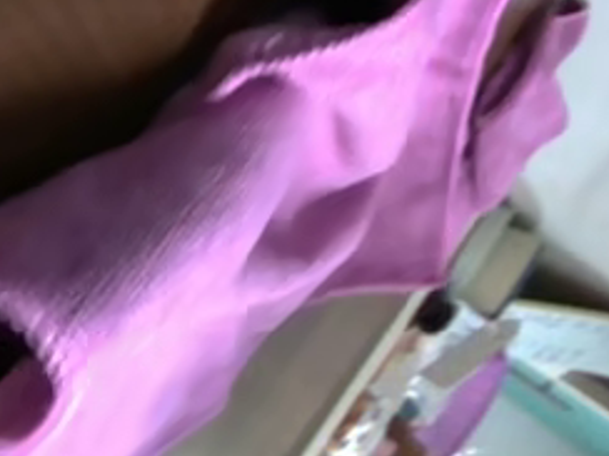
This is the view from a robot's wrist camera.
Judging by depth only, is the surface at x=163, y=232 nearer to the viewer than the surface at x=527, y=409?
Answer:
yes
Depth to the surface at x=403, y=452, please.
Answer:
about 6.4 ft
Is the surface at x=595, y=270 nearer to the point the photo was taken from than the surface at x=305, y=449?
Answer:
no
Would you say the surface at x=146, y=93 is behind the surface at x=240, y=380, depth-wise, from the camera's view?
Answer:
no
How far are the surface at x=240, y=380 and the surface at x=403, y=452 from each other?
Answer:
about 5.2 ft
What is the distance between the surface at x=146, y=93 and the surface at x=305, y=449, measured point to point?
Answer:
about 3.6 ft
